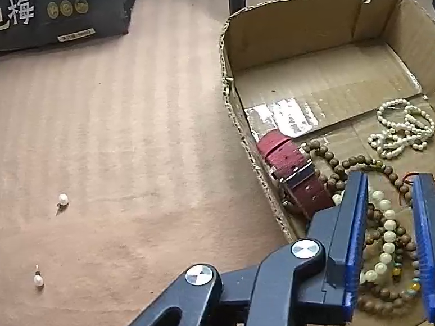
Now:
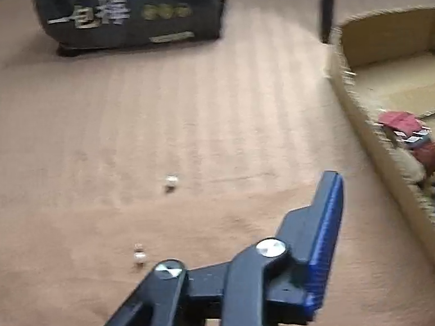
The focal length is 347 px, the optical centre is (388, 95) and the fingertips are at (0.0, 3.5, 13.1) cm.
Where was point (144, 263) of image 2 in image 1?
[42, 286]
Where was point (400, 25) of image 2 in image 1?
[313, 13]
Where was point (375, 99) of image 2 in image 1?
[276, 104]
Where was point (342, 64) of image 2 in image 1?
[224, 67]
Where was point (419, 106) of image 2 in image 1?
[332, 112]
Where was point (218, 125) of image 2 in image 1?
[108, 135]
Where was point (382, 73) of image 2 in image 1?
[290, 71]
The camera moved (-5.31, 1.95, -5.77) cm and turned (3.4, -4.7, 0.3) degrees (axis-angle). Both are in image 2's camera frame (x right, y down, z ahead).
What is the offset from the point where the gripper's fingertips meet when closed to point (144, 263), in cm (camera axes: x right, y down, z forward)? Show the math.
Same point in image 1: (42, 286)
Lens distortion: too large to triangulate
Depth by eye ~ 18.7 cm
Right of the camera ~ -18.2 cm
Down from the camera ~ 12.5 cm
From the fingertips = (right, down, depth) - fingertips = (-18.2, 12.5, 18.7) - (0.0, 3.5, 13.1) = (-18.2, 9.0, 5.6) cm
Between the fingers? no
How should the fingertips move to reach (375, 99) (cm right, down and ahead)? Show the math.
Same point in image 1: (276, 104)
Lens distortion: small
Corrected for the turn = (276, 104) rotated by (-3.4, 4.7, -0.3) degrees = (306, 125)
Parallax in x = 306 - 375 = -69 px
Pixels from centre = 306 - 388 = -82 px
Depth = (focal length * move right - pixels from centre * move ahead) / parallax = (347 * (-5.31) - (-82) * (-5.77)) / (-69) = (-1842.57 - 473.14) / (-69) = -2315.71 / (-69) = 33.6 cm
Right of the camera = (x - centre x) * depth / focal length = (375 - 388) * 33.6 / 347 = -1.3 cm
Down from the camera = (y - centre y) * depth / focal length = (99 - 95) * 33.6 / 347 = 0.4 cm
From the fingertips = (right, down, depth) - fingertips = (-1.3, 0.4, 33.6) - (0.0, 3.5, 13.1) = (-1.3, -3.1, 20.5) cm
Between the fingers? no
